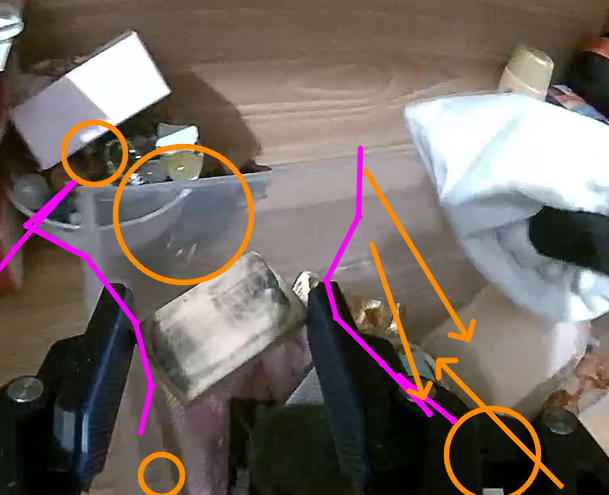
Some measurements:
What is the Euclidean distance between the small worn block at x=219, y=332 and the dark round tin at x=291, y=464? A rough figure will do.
0.05 m.
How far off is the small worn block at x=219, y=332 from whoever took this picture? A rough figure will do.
0.12 m.
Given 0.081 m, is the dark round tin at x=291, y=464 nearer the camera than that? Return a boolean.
False
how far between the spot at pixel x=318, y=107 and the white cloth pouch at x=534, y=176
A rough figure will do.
0.22 m.
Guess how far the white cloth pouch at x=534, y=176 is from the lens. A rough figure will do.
0.15 m.
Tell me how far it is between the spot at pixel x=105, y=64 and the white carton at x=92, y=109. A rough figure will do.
0.02 m.
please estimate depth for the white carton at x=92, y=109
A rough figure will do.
0.20 m.
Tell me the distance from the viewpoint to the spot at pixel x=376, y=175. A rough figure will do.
0.25 m.
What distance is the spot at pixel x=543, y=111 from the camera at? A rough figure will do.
0.15 m.
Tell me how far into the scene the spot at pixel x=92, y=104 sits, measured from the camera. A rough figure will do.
0.20 m.
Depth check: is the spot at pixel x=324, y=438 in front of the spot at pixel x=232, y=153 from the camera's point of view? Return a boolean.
True
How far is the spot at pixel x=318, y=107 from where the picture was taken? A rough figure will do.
0.34 m.
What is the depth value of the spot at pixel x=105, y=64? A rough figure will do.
0.19 m.
